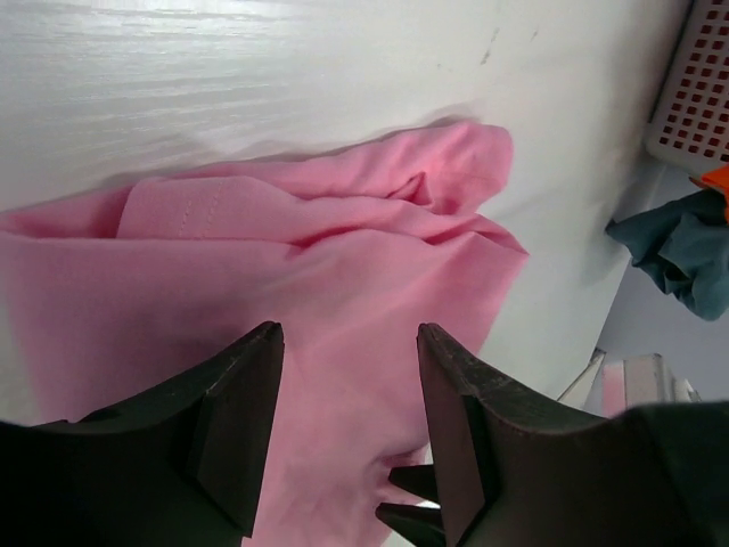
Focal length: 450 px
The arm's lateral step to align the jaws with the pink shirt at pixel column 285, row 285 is 2.5 cm to the left.
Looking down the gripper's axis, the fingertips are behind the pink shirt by 2.2 cm.
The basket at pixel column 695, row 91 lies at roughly 39.3 cm from the camera.
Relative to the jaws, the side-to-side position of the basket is 29.9 cm to the right.
